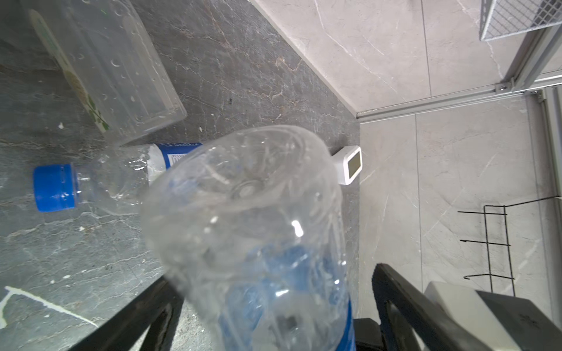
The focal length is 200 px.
Input: If air were blown at the blue label at pixel column 174, row 150 from the outside inward toward the photo's middle, which way would the blue label at pixel column 174, row 150 be pushed, right or left?
Output: Right
Input: For the blue label at pixel column 174, row 150 to be kept by the crop, which half of the frame should be trimmed off, right or left?
Output: Right
